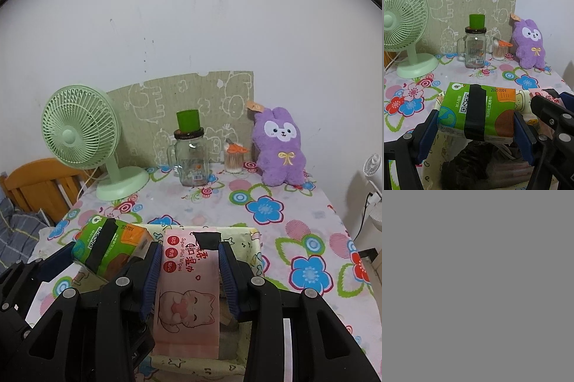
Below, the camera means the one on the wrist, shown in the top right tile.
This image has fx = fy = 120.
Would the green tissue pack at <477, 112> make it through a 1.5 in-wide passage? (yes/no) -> no
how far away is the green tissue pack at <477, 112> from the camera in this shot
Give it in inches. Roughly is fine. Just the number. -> 4
